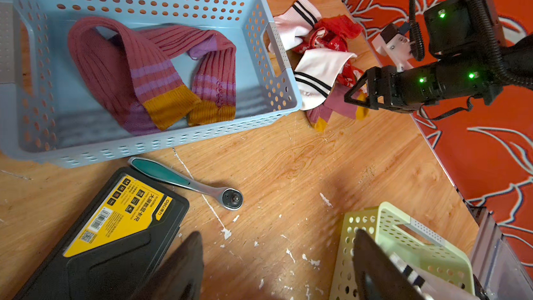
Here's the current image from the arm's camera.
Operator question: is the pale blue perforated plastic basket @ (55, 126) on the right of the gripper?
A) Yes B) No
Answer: B
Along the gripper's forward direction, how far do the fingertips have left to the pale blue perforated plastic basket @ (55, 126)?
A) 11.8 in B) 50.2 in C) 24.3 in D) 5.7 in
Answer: D
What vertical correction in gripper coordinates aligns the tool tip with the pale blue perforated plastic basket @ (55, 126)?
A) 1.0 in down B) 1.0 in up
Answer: A
